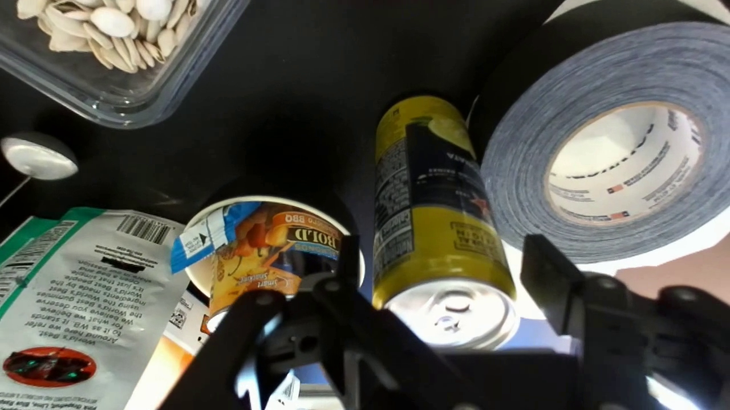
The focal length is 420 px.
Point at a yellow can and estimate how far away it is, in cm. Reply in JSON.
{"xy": [444, 227], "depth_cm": 15.9}
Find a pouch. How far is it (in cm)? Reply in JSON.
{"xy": [73, 319], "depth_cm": 24.6}
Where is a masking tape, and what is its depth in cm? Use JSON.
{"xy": [525, 171], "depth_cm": 23.5}
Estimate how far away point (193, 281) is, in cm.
27.3
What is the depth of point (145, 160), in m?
0.293
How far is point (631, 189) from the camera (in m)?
0.261
